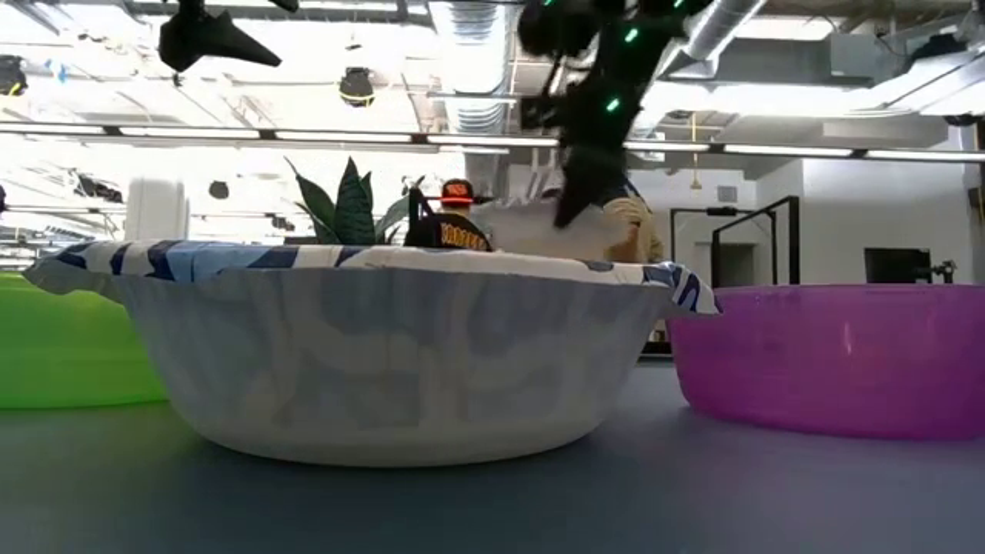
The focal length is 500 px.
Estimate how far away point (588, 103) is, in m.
0.468
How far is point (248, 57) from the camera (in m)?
0.486
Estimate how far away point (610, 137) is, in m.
0.474
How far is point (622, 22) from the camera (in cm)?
43.7
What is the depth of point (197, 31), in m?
0.473
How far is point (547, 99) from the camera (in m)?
0.452
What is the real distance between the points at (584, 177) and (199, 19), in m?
0.394
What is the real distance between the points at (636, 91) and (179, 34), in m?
0.431
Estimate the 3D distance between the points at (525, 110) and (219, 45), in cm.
29.5
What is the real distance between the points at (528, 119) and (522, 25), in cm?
9.3
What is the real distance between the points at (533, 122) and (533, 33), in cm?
8.8
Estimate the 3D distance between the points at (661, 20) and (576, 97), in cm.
9.3
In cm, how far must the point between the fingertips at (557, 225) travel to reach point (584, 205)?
4.1
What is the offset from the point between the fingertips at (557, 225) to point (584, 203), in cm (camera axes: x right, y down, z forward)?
2.3, -1.9, -3.0
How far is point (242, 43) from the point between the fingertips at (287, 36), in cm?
4.8
